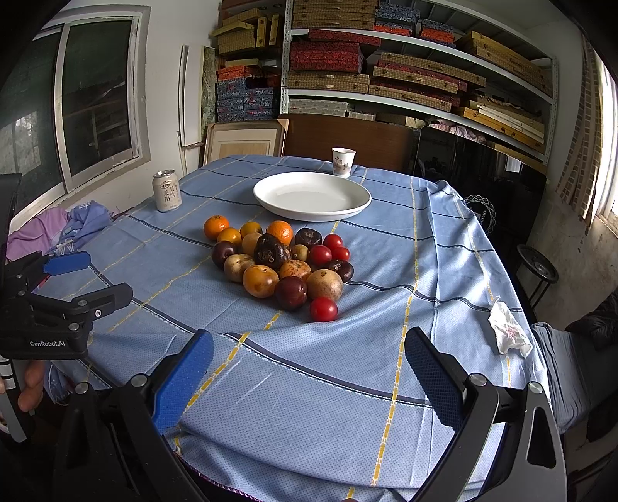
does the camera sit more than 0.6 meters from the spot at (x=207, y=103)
Yes

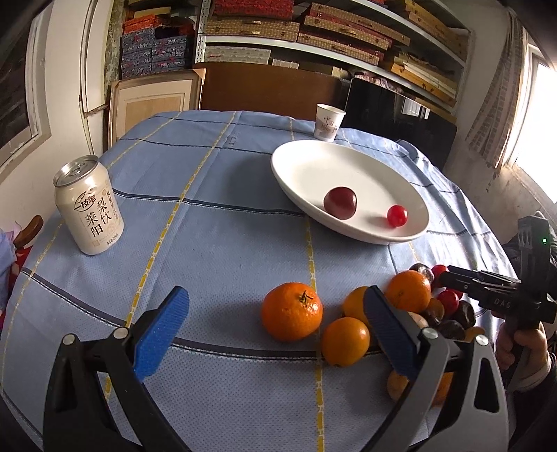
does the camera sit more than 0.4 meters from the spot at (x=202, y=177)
No

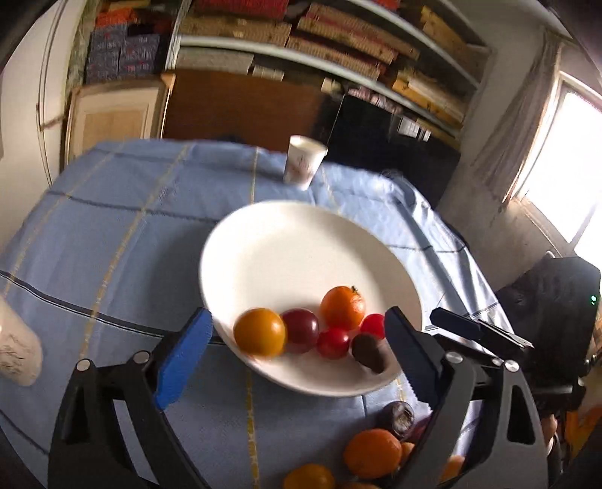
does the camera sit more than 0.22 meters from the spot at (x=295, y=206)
Yes

